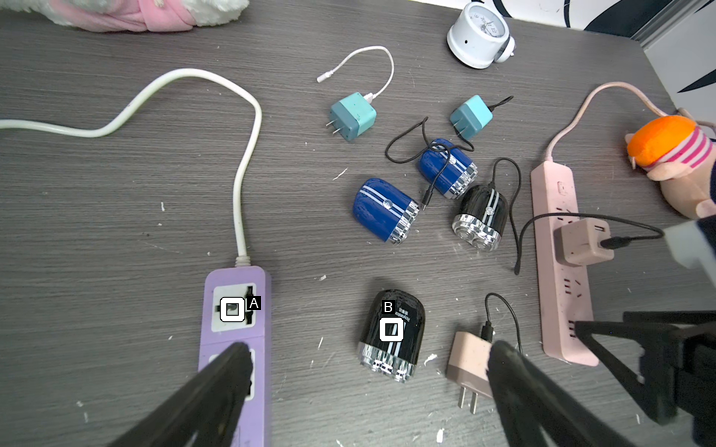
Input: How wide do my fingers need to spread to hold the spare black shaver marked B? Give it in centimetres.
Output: 5.4 cm, roughly.
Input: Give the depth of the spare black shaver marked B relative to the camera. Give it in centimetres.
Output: It's 22.6 cm away.
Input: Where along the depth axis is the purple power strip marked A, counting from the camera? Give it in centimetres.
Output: Roughly 20.9 cm.
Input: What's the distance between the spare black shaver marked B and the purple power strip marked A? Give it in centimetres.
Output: They're about 13.8 cm apart.
